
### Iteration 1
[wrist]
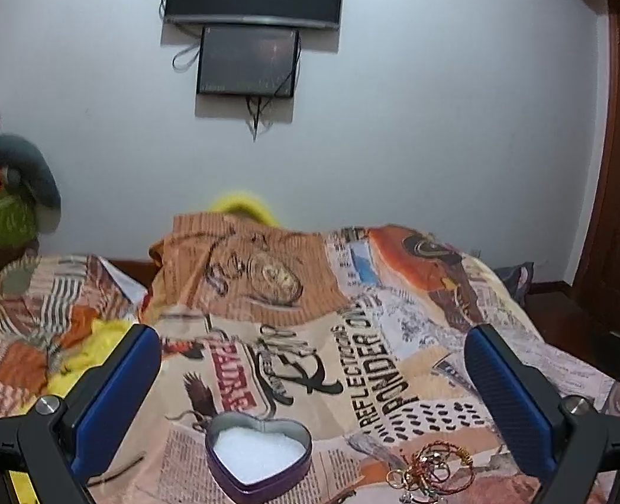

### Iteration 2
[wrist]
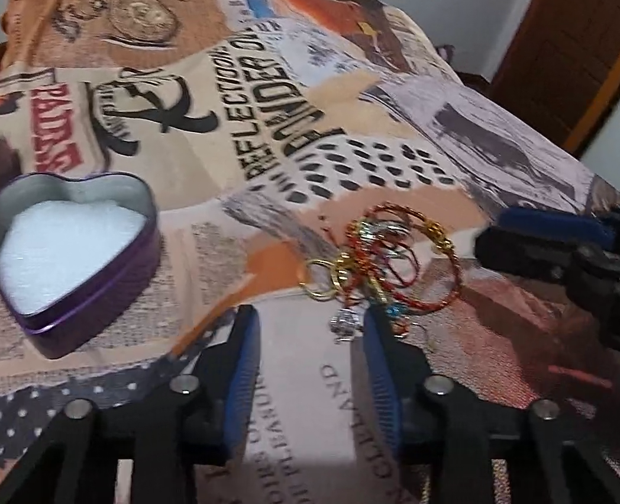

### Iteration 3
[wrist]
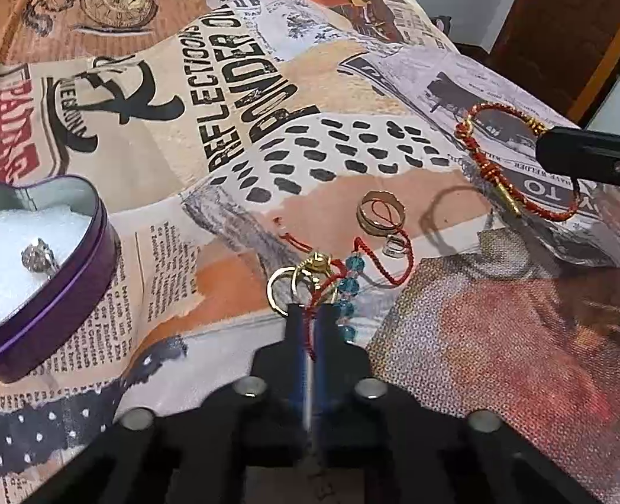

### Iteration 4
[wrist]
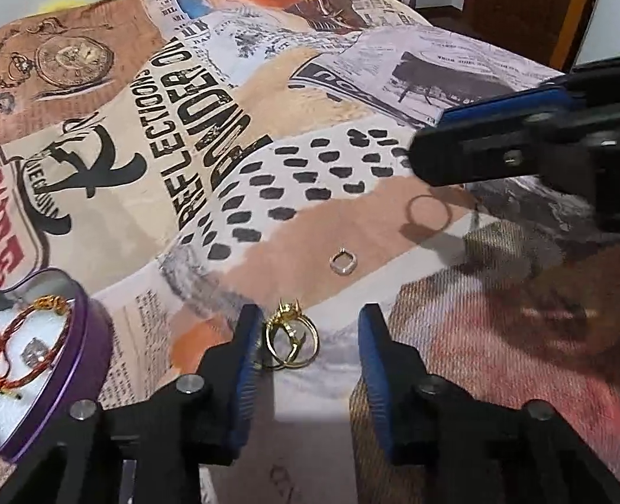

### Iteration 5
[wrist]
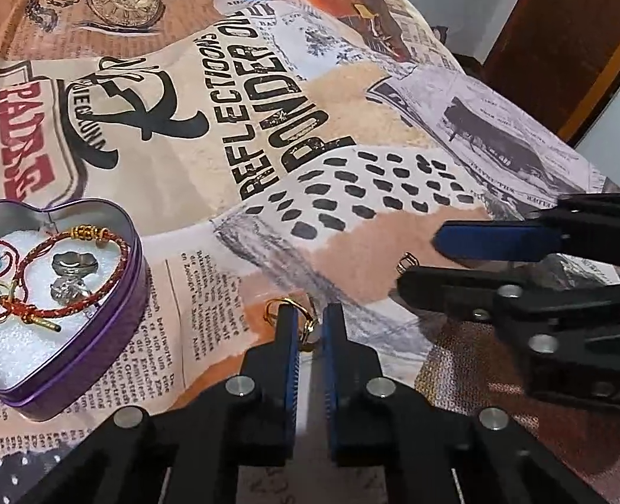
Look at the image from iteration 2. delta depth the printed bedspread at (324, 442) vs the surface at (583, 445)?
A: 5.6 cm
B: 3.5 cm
A
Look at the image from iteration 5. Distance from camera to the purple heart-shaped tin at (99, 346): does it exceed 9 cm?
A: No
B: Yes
B
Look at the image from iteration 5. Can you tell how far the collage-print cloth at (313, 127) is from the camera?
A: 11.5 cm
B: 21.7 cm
B
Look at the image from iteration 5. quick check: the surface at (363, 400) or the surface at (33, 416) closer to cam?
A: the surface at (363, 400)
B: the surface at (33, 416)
A
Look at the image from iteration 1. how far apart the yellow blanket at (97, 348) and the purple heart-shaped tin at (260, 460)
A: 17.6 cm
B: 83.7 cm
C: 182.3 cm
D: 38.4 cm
D
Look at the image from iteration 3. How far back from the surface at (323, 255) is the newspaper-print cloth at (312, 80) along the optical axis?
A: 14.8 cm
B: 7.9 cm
B
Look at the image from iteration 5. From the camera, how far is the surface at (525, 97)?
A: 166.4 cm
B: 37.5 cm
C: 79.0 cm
A
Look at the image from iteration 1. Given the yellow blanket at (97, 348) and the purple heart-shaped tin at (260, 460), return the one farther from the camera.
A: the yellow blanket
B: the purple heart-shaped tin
A
